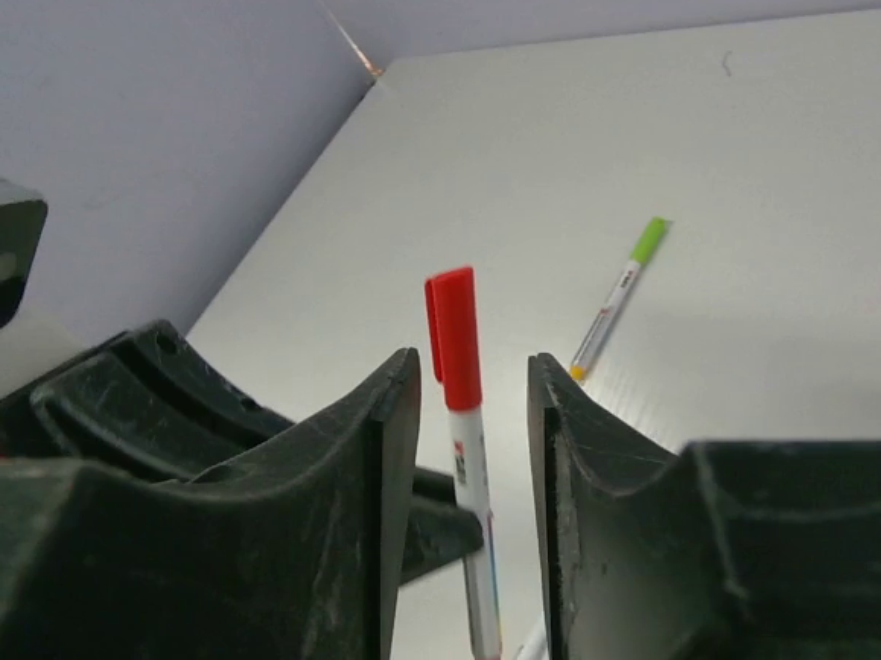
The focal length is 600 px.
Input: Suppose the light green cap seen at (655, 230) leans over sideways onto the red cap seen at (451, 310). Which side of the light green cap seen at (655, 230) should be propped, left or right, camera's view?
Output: left
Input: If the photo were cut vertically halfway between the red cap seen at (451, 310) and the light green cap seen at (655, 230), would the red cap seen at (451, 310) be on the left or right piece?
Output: left
